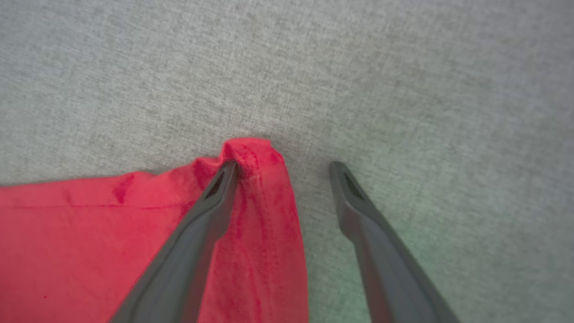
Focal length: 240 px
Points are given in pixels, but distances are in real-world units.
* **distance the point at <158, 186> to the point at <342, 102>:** 84 millimetres
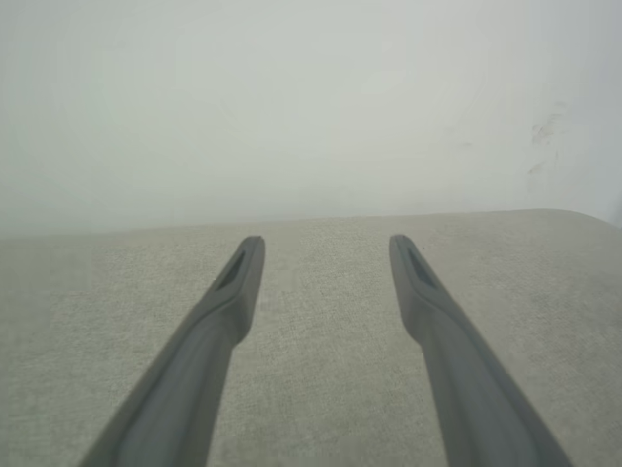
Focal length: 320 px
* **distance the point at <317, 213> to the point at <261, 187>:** 116 millimetres
